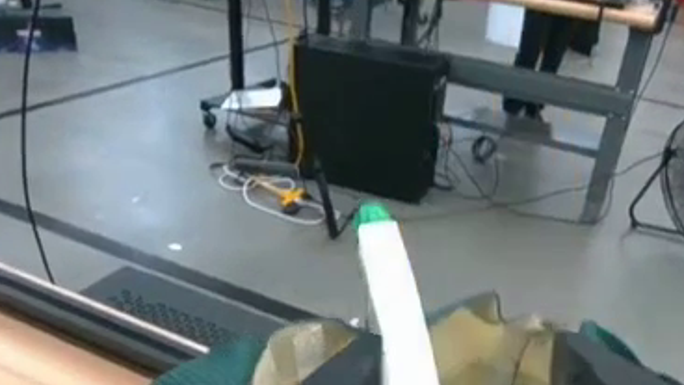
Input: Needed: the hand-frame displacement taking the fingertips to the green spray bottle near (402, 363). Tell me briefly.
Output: Estimate: 1.4cm to the left, 3.5cm down and 5.7cm forward.
